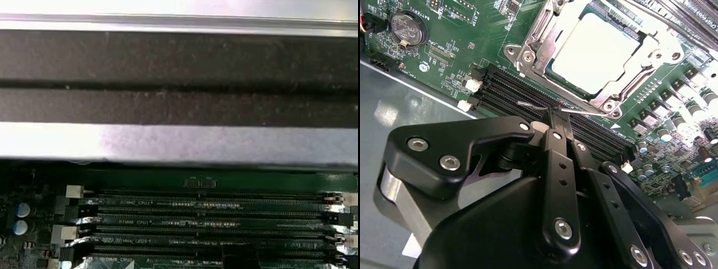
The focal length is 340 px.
1. Say which is more distant from the camera: the spot at pixel <246, 27> or the case wall at <197, 84>.
A) the spot at pixel <246, 27> B) the case wall at <197, 84>
A) the spot at pixel <246, 27>
2. Distance of the spot at pixel <218, 181> from the lens?
A) 11 centimeters B) 35 centimeters C) 19 centimeters
C) 19 centimeters
3. Q: distance between the case wall at <197, 84> and the spot at pixel <246, 27>?
A) 20 centimeters B) 29 centimeters
A) 20 centimeters
